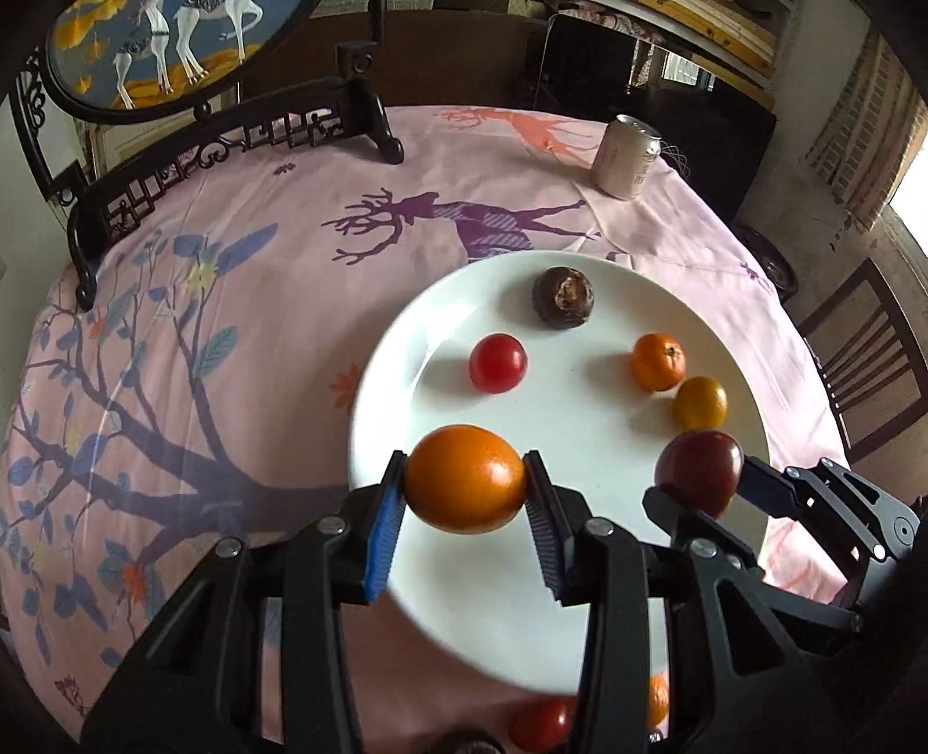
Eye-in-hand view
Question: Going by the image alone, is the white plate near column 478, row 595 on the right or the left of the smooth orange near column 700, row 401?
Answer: left

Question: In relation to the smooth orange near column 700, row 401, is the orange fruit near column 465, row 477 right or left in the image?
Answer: left

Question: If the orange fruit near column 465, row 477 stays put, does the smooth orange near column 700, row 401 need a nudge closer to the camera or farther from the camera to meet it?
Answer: closer

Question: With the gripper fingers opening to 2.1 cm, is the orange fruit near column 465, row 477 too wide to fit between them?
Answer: yes

